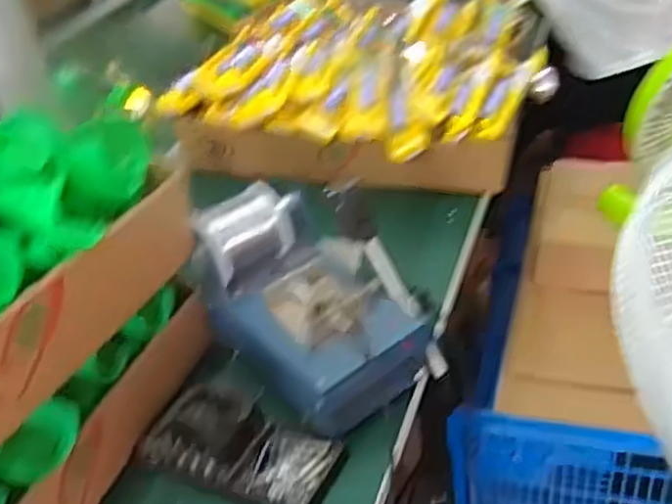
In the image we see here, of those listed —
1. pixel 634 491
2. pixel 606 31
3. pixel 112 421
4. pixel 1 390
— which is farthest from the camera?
pixel 606 31

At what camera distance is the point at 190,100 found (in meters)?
0.947

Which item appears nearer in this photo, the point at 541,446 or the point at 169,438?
the point at 169,438

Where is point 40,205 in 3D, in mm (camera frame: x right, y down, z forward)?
(-189, -29, 506)

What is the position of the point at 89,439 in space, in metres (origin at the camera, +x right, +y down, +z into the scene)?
(-0.176, 0.137, 0.543)

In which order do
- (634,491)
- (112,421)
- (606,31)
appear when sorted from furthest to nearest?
(606,31) → (634,491) → (112,421)

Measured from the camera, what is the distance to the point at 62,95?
113.9cm

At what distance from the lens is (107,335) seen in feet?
1.809

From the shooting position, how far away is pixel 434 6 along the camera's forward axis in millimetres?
1099

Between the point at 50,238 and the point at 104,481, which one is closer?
the point at 50,238

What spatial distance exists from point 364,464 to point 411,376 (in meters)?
0.083

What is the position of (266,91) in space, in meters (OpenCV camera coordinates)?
(-0.077, -0.185, 0.884)

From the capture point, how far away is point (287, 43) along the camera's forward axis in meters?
0.987

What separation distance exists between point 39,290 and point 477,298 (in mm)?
966

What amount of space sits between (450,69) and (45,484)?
0.637 metres

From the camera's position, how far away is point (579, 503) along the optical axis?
875 millimetres

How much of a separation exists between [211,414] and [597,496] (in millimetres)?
545

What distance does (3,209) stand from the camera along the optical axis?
49.5 centimetres

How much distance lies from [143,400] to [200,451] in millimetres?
79

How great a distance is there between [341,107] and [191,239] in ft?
1.020

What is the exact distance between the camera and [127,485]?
586mm

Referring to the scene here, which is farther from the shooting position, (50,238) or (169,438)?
(169,438)

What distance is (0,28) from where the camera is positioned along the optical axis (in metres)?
0.756
